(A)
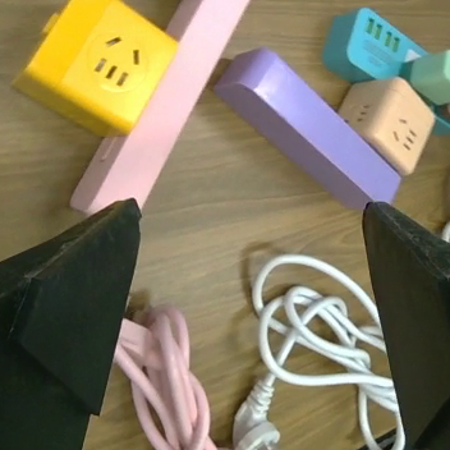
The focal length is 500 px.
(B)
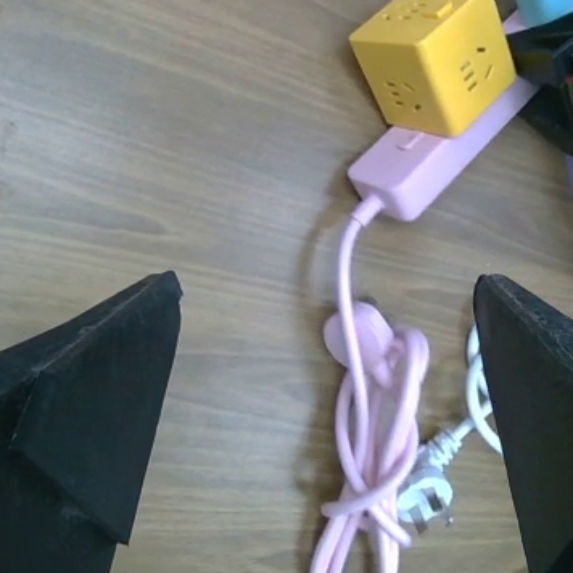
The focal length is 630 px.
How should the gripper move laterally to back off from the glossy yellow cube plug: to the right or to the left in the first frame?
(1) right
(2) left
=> (1) right
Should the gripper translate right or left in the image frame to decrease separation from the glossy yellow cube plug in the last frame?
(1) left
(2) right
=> (2) right
